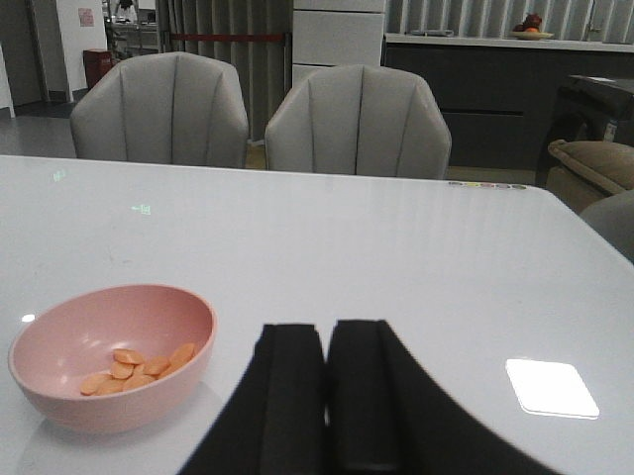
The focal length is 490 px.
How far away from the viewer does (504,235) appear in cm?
67.4

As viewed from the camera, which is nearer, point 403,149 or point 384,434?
point 384,434

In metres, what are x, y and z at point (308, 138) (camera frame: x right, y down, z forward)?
(-0.014, -0.224, 1.241)

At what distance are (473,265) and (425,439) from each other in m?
0.540

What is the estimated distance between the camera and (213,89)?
128.1 centimetres

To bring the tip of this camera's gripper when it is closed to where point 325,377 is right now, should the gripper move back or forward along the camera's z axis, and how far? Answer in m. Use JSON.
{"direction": "back", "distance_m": 0.025}

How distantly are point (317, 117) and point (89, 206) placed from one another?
67.3 cm

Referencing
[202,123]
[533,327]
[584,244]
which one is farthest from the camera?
[202,123]

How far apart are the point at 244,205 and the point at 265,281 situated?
0.243 m

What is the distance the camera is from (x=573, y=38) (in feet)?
9.438

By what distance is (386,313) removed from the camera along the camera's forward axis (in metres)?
0.479

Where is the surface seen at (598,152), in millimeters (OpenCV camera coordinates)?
(770, -198, 1332)

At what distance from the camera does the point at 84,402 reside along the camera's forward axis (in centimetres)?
27.8

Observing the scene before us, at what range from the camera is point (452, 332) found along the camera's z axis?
0.452 metres

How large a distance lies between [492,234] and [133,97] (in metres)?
1.022

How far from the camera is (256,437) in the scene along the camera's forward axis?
74mm

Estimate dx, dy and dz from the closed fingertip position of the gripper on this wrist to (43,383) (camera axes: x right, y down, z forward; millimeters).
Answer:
(-181, 72, 207)

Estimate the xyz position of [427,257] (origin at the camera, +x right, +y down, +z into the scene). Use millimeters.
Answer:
(138, 39, 596)

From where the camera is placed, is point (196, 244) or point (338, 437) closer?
point (338, 437)

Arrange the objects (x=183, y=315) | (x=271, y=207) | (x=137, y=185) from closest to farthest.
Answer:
(x=183, y=315), (x=271, y=207), (x=137, y=185)

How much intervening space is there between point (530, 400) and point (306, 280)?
0.807 feet

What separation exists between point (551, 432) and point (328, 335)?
185 mm

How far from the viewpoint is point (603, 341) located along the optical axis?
1.475 feet

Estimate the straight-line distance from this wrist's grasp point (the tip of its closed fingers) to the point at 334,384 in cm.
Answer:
2.8

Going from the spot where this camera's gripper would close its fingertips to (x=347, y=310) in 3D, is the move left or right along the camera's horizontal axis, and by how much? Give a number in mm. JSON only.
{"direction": "right", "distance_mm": 30}

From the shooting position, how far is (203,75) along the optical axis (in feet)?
4.270

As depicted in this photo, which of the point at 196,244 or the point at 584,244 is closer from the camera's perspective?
the point at 196,244
